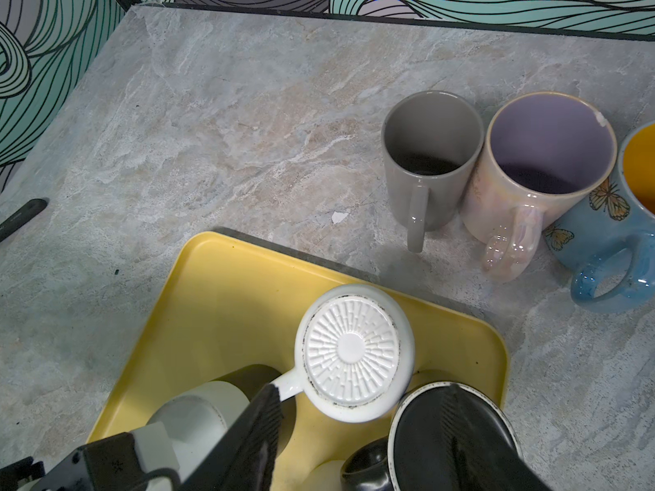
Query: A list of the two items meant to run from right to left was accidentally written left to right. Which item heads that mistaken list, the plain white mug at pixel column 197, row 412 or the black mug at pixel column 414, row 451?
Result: the plain white mug
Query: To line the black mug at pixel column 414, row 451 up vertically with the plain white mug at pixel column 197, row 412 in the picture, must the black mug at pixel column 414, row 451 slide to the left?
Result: yes
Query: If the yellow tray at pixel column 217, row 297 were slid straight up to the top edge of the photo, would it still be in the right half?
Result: no
